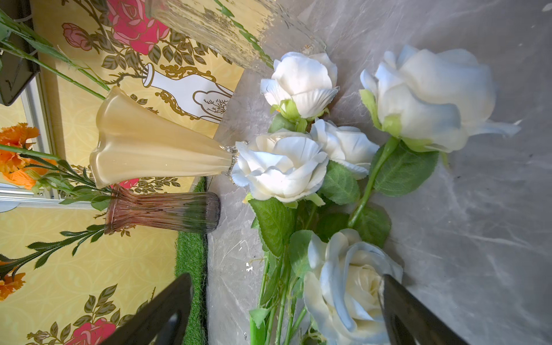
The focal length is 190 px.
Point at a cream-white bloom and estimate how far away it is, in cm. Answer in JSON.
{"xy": [434, 91], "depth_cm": 11.1}
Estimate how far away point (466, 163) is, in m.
0.138
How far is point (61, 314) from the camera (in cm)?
55.6
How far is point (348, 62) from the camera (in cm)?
23.8
